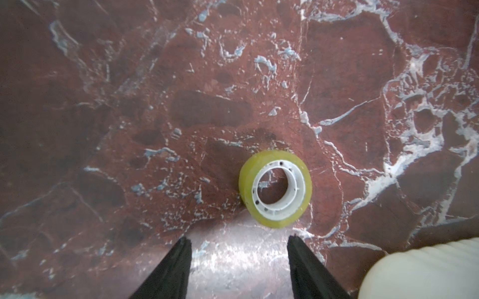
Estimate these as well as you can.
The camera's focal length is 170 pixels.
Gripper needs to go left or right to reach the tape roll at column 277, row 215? Hmm, right.
